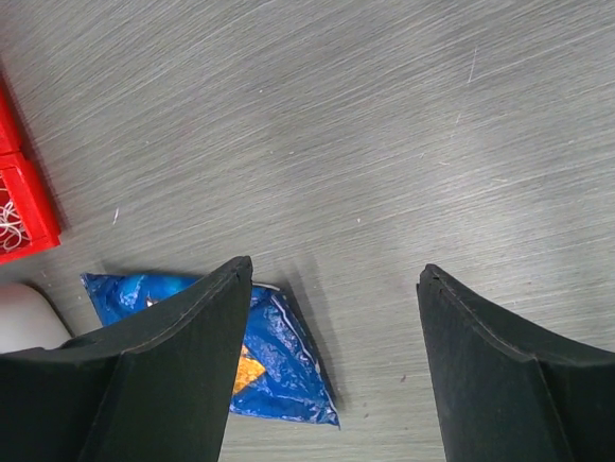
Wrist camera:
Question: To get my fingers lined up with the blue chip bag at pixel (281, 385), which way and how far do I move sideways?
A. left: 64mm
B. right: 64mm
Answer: A. left: 64mm

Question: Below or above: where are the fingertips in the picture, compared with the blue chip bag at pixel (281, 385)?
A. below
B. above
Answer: B. above

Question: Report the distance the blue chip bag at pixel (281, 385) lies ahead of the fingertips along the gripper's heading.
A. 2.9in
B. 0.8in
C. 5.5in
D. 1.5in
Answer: A. 2.9in

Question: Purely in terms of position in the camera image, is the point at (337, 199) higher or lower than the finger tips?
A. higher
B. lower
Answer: A. higher

